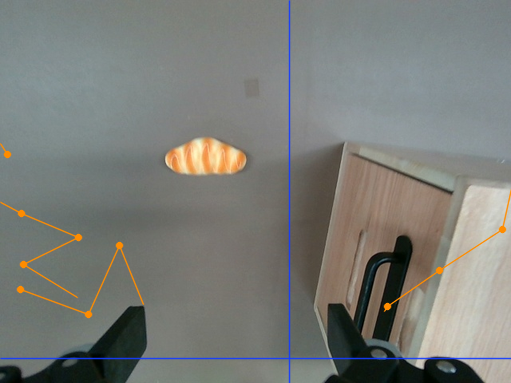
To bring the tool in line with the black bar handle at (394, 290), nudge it right.
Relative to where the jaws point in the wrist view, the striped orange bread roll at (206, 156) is 2.3 in up.
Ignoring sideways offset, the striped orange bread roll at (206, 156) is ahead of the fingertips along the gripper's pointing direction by 14.4 in.
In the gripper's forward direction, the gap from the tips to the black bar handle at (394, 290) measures 5.9 in.
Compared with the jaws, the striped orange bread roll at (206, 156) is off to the left.
